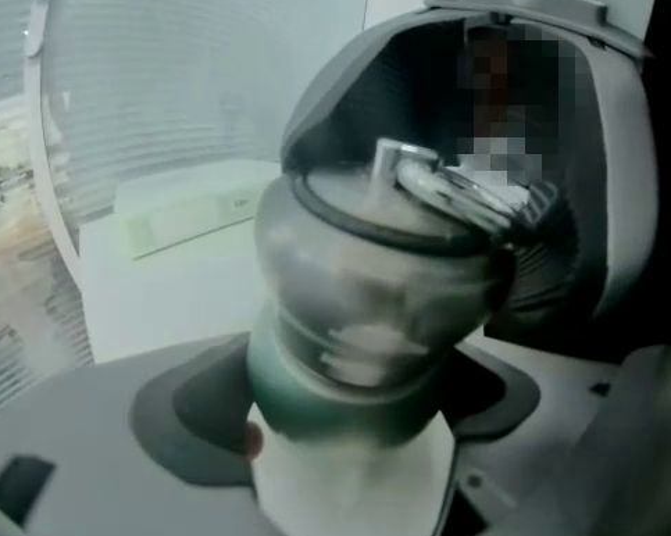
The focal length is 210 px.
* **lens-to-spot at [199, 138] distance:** 393 mm.
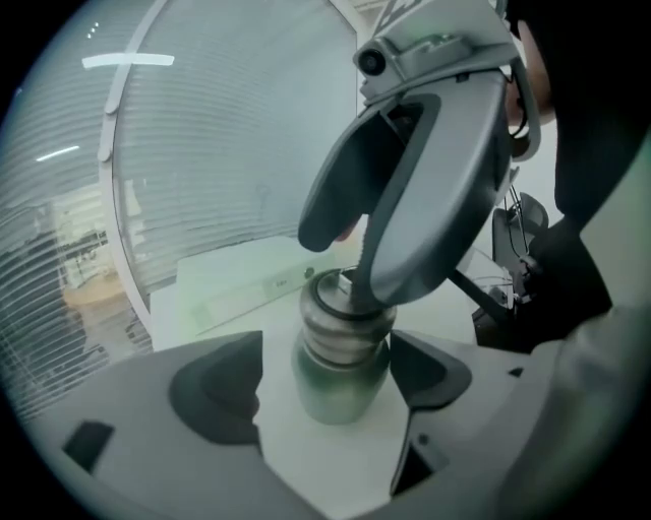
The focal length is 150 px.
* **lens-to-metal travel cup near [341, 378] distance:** 52 mm.
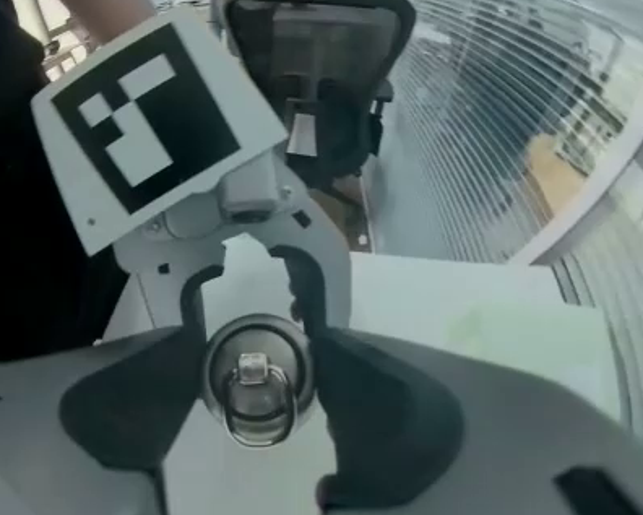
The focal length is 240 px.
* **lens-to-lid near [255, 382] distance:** 99 mm.
